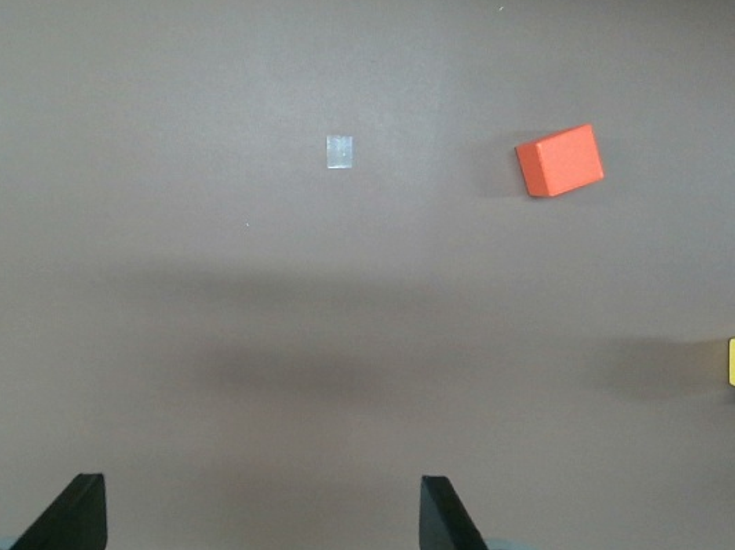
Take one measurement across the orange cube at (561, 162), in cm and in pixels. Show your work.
True size ≈ 5.0 cm
Edge pixels: (553, 134), (569, 190)
Size in the image = √((569 − 553)² + (190 − 134)²) = 58 px
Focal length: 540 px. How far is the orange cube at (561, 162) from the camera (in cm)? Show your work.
Distance = focal length × true size ÷ size in the image = 540 × 5.0 ÷ 58 = 46.6 cm
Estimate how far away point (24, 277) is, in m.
0.536
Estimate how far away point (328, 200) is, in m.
0.514
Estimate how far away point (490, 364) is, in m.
0.543
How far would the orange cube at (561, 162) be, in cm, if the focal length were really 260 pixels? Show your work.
Distance = focal length × true size ÷ size in the image = 260 × 5.0 ÷ 58 = 22.4 cm
